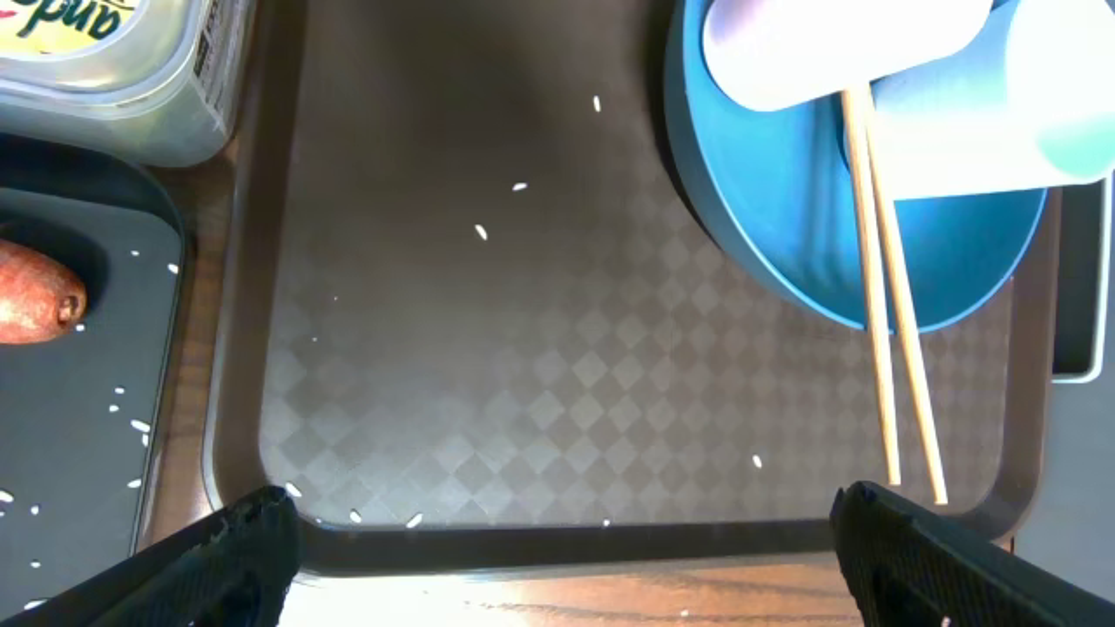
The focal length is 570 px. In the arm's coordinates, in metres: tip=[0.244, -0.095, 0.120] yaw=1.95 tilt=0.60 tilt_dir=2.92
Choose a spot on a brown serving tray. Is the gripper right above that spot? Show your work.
Brown serving tray: pixel (521, 314)
Going straight down, the gripper lands at: (436, 412)
Gap right in the picture: about 0.033 m
Gap up in the picture: about 0.037 m
Picture right, in the arm's axes = (cos(yaw), sin(yaw)) = (cos(1.95), sin(1.95)) = (-0.370, 0.929)
Picture up, in the arm's axes = (-sin(yaw), cos(yaw)) = (-0.929, -0.370)
Move = gap right * picture right + gap up * picture up = 0.033 * (-0.370, 0.929) + 0.037 * (-0.929, -0.370) = (-0.047, 0.017) m
New position = tip + move = (0.244, -0.095) + (-0.047, 0.017) = (0.197, -0.078) m
Distance to move = sqrt((-0.047)^2 + 0.017^2) = 0.050 m
Lined up (within 0.02 m)? 0.050 >= 0.02, so no
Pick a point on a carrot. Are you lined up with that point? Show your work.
Carrot: pixel (35, 291)
Going straight down, the gripper lands at: (436, 412)
Gap right in the picture: about -0.112 m
Gap up in the picture: about 0.040 m
Picture right, in the arm's axes = (cos(yaw), sin(yaw)) = (cos(1.95), sin(1.95)) = (-0.370, 0.929)
Picture up, in the arm's axes = (-sin(yaw), cos(yaw)) = (-0.929, -0.370)
Move = gap right * picture right + gap up * picture up = -0.112 * (-0.370, 0.929) + 0.040 * (-0.929, -0.370) = (0.004, -0.119) m
New position = tip + move = (0.244, -0.095) + (0.004, -0.119) = (0.248, -0.214) m
Distance to move = sqrt(0.004^2 + (-0.119)^2) = 0.119 m
Lined up (within 0.02 m)? 0.119 >= 0.02, so no
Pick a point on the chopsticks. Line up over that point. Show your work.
Chopsticks: pixel (880, 314)
Going straight down, the gripper lands at: (436, 412)
Gap right in the picture: about 0.160 m
Gap up in the picture: about 0.039 m
Picture right, in the arm's axes = (cos(yaw), sin(yaw)) = (cos(1.95), sin(1.95)) = (-0.370, 0.929)
Picture up, in the arm's axes = (-sin(yaw), cos(yaw)) = (-0.929, -0.370)
Move = gap right * picture right + gap up * picture up = 0.160 * (-0.370, 0.929) + 0.039 * (-0.929, -0.370) = (-0.095, 0.134) m
New position = tip + move = (0.244, -0.095) + (-0.095, 0.134) = (0.149, 0.039) m
Distance to move = sqrt((-0.095)^2 + 0.134^2) = 0.164 m
Lined up to begin with (within 0.02 m)? 0.164 >= 0.02, so no
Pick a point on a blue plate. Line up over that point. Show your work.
Blue plate: pixel (819, 244)
Going straight down, the gripper lands at: (436, 412)
Gap right in the picture: about 0.181 m
Gap up in the picture: about 0.074 m
Picture right, in the arm's axes = (cos(yaw), sin(yaw)) = (cos(1.95), sin(1.95)) = (-0.370, 0.929)
Picture up, in the arm's axes = (-sin(yaw), cos(yaw)) = (-0.929, -0.370)
Move = gap right * picture right + gap up * picture up = 0.181 * (-0.370, 0.929) + 0.074 * (-0.929, -0.370) = (-0.136, 0.141) m
New position = tip + move = (0.244, -0.095) + (-0.136, 0.141) = (0.108, 0.046) m
Distance to move = sqrt((-0.136)^2 + 0.141^2) = 0.196 m
Lined up to begin with (within 0.02 m)? 0.196 >= 0.02, so no
